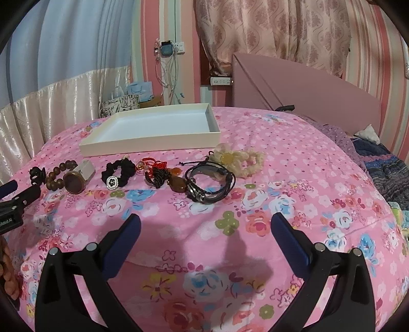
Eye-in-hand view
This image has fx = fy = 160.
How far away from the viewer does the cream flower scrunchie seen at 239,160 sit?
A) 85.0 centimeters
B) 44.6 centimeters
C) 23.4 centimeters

C

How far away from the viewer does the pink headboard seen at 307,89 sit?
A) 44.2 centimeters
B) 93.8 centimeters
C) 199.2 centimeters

B

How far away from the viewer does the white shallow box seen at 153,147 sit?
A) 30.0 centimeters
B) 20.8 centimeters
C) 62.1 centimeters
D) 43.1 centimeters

A

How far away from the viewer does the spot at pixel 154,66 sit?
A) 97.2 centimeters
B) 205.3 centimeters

A

